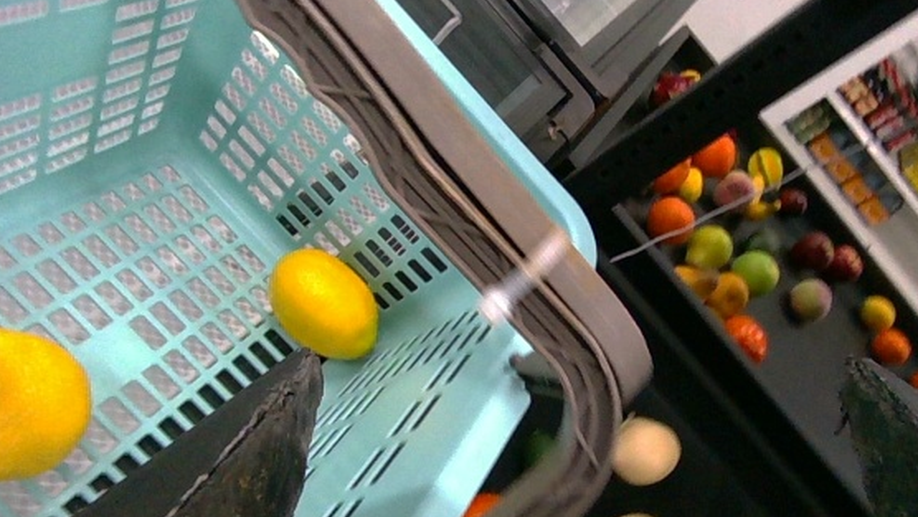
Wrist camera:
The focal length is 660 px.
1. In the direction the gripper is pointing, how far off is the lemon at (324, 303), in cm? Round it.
About 26 centimeters.
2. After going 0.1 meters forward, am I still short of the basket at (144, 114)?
Yes.
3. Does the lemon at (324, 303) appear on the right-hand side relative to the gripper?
No.
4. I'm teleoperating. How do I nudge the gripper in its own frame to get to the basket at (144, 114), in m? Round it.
Left by 0.24 meters, down by 0.07 meters, forward by 0.32 meters.
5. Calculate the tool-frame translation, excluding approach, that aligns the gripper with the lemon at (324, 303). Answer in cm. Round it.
Left by 13 centimeters, down by 17 centimeters.
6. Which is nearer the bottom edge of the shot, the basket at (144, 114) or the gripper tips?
The gripper tips.
